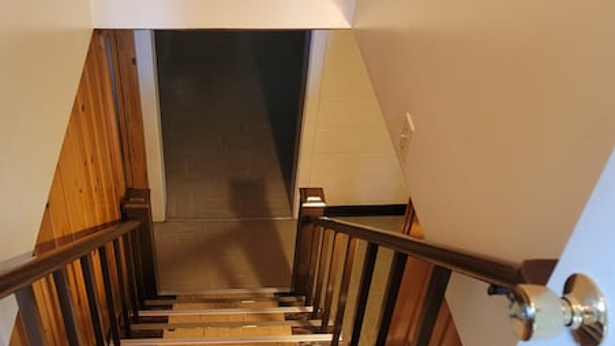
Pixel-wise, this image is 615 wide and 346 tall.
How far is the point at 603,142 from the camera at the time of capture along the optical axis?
0.90 meters

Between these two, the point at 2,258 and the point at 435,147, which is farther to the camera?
the point at 435,147

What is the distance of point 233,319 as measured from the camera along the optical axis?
3.20 metres

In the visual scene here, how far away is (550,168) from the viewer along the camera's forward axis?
41.6 inches

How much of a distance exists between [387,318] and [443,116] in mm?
673

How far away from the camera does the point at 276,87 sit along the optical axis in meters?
6.25

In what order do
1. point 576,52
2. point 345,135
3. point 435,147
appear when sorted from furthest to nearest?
point 345,135 > point 435,147 > point 576,52

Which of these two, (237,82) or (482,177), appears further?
(237,82)

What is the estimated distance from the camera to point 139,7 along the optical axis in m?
2.34

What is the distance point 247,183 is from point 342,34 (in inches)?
67.0

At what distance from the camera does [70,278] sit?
7.47ft

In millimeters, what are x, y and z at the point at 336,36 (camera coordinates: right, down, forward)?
(181, -885, 3708)

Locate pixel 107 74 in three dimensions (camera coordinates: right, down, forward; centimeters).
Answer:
(-110, -54, 307)

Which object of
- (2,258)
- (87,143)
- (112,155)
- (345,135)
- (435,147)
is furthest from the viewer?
(345,135)

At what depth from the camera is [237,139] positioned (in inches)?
211

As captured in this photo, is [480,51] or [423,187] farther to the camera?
[423,187]

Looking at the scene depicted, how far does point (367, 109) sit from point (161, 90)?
110 inches

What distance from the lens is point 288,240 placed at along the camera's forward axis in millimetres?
4515

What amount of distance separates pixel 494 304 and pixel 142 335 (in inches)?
80.3

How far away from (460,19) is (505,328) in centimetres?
75

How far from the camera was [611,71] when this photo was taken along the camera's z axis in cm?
89

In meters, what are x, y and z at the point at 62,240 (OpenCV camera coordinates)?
(-0.93, 0.26, 2.12)

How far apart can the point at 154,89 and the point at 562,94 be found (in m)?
3.18
